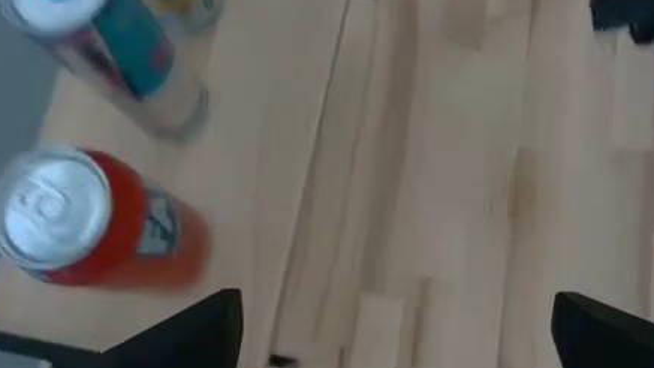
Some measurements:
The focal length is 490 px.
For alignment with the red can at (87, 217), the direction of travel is left.
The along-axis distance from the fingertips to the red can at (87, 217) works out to 9.9 cm.
